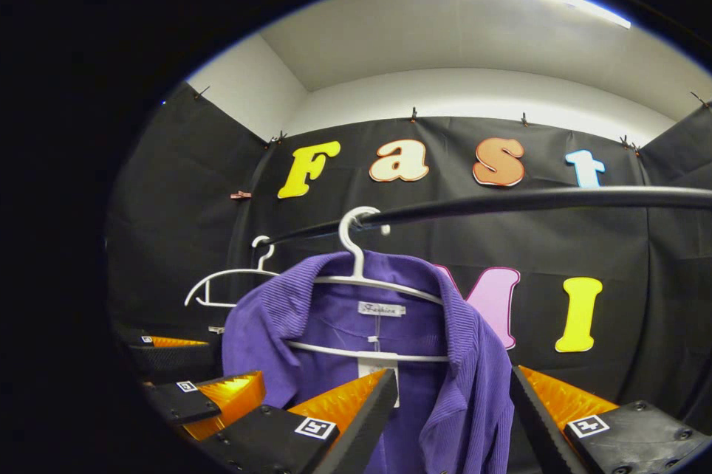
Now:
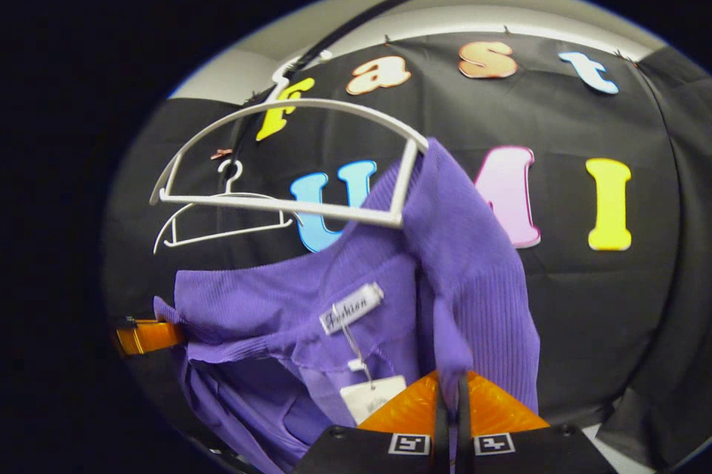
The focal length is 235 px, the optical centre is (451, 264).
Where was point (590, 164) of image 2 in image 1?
[567, 283]
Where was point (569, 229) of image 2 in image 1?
[540, 337]
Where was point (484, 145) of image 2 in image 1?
[480, 263]
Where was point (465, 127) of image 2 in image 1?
[468, 242]
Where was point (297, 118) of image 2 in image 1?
[320, 186]
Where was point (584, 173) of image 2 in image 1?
[561, 290]
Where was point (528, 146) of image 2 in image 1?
[517, 268]
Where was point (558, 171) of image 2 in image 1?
[539, 289]
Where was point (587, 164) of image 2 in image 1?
[565, 283]
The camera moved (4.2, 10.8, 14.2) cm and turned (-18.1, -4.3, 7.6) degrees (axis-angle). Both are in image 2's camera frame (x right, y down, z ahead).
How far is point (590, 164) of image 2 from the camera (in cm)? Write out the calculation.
Match in image 1: (567, 283)
Lens distortion: too large to triangulate
Estimated depth ≈ 52.4 cm
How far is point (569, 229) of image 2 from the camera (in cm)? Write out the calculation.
Match in image 1: (540, 337)
Lens distortion: too large to triangulate
Estimated depth ≈ 56.5 cm
